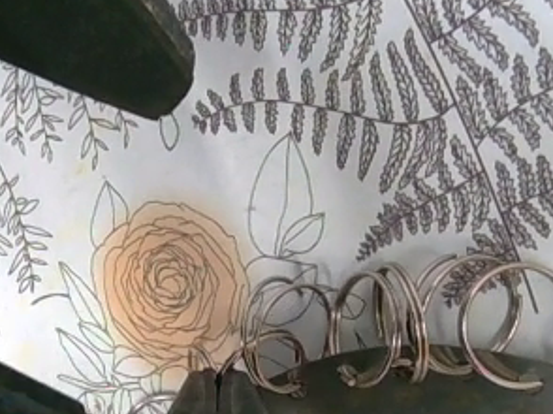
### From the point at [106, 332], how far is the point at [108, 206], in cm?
That's roughly 3.1 centimeters.

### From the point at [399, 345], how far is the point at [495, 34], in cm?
That's roughly 6.0 centimeters.

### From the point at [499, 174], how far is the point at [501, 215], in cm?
That's roughly 0.8 centimeters.

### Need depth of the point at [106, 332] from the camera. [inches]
It's about 6.9 inches away.

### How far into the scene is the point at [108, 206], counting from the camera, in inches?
That's 6.7 inches.

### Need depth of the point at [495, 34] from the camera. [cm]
About 13.7 centimeters.

